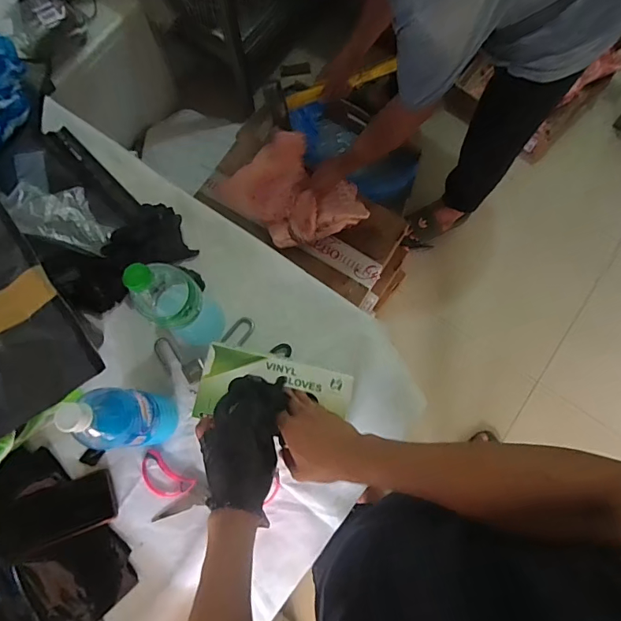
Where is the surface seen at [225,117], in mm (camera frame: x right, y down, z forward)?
(-310, -709, 1629)

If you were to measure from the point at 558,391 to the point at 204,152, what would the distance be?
1.453 m

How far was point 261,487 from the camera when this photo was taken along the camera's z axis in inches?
21.80

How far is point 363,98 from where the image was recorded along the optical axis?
158.0 centimetres

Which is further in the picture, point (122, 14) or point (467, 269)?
point (467, 269)

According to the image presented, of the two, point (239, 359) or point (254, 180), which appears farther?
point (254, 180)

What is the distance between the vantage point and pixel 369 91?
61.61 inches

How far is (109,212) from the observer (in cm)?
79.2

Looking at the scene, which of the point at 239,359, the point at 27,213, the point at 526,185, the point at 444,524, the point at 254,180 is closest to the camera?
the point at 444,524

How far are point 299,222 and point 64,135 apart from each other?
551 mm

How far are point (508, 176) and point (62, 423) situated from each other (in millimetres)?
1647

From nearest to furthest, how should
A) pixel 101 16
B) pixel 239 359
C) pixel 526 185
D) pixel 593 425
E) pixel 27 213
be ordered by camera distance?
pixel 239 359, pixel 27 213, pixel 101 16, pixel 593 425, pixel 526 185

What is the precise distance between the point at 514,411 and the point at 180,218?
1.219m

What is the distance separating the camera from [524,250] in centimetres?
160.2

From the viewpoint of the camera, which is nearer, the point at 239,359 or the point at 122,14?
the point at 239,359

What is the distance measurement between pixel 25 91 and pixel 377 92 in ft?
3.685

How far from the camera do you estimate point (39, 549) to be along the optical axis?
0.685 metres

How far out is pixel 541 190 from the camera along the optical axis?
5.386 feet

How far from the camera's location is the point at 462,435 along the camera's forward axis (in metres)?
1.422

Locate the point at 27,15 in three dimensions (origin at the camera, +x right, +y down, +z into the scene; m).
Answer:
(-0.696, -0.725, 1.092)

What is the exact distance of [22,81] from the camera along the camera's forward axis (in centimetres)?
82.1

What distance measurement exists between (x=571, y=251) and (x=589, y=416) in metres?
0.574

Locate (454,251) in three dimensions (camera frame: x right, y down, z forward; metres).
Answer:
(0.505, -0.209, 1.562)
